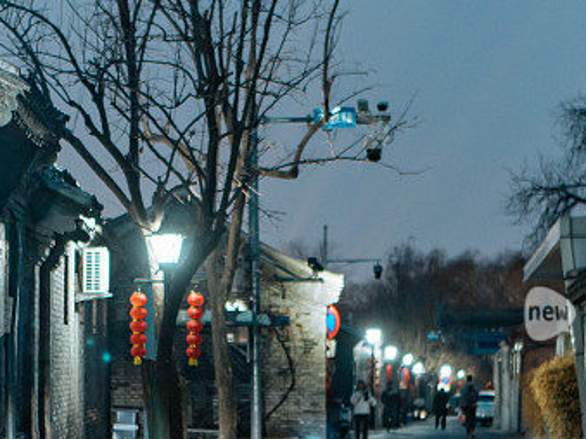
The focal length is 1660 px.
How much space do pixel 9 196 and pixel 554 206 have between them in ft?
122

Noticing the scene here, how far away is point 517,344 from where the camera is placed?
60.2 m

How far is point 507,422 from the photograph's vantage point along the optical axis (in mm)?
65863

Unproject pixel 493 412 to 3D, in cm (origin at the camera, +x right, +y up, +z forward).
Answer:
(907, -873, 7538)

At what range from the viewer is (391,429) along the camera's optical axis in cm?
6663

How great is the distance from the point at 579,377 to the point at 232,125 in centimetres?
1069

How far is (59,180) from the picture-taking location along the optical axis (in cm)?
2166

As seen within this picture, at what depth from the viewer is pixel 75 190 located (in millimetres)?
21588

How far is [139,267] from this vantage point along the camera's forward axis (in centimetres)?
4087

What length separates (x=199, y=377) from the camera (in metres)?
42.6

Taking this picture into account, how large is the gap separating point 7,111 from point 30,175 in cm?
325

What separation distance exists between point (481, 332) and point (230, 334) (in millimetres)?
29109

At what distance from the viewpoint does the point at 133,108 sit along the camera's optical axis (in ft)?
87.2

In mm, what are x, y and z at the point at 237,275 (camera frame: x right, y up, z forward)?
(-1420, -1442, 42686)

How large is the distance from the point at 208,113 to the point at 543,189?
2883 cm

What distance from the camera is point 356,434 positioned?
46.7 m

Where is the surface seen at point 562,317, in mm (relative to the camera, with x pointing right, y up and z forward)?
(7007, -2548, 43546)

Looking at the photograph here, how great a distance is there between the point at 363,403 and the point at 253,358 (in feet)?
37.8
